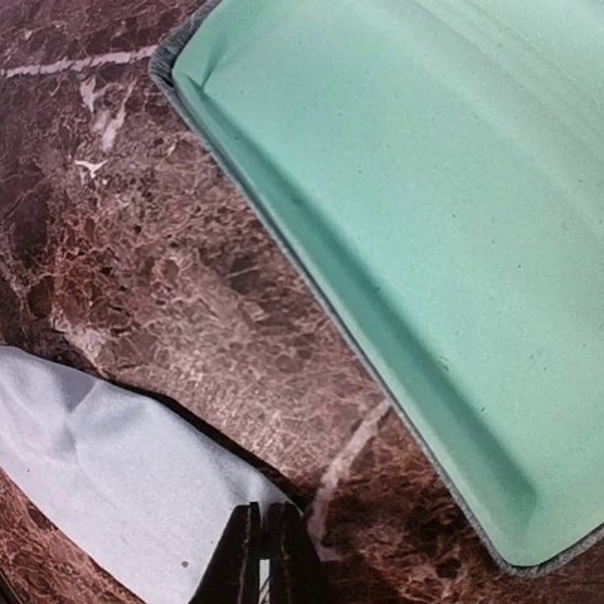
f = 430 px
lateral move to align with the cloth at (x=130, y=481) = 4.0 cm to the left
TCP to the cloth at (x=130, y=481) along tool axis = 2.0 cm
